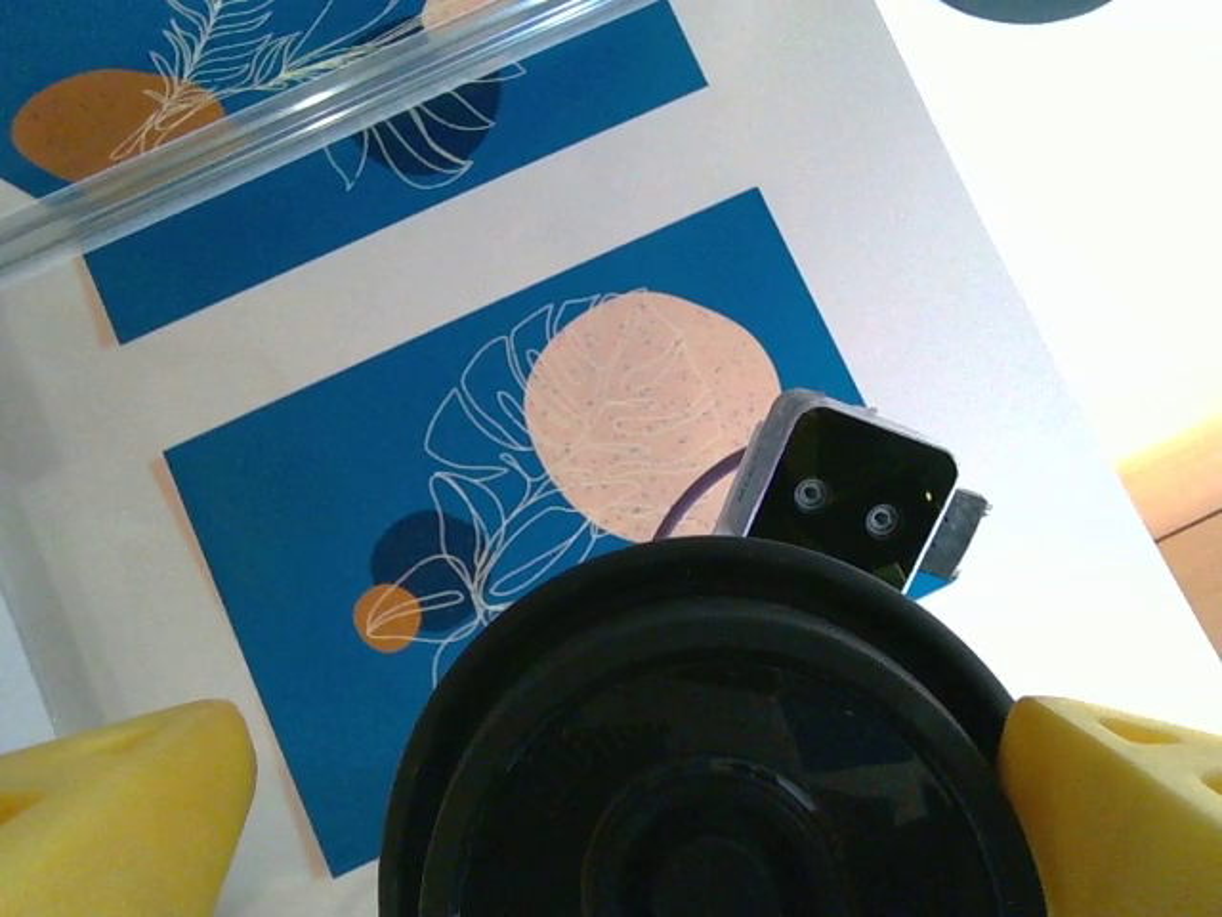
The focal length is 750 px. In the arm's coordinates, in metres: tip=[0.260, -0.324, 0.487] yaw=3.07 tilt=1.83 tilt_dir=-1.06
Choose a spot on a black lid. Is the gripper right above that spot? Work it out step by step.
Black lid: pixel (707, 763)
Spot straight below the gripper: (429, 839)
Offset right in the picture ≈ 0.005 m
Offset up in the picture ≈ -0.012 m (measured parallel to the ground, though from here the point appears above the landing spot)
Picture right, in the arm's axes = (cos(yaw), sin(yaw)) = (cos(3.07), sin(3.07)) = (-0.997, 0.072)
Picture up, in the arm's axes = (-sin(yaw), cos(yaw)) = (-0.072, -0.997)
Move = offset right * picture right + offset up * picture up = 0.005 * (-0.997, 0.072) + (-0.012) * (-0.072, -0.997) = (-0.004, 0.012) m
Target = tip + move = (0.260, -0.324) + (-0.004, 0.012) = (0.256, -0.312) m
Distance to move = sqrt((-0.004)^2 + 0.012^2) = 0.013 m
Lined up (within 0.02 m)? 0.013 < 0.02, so yes
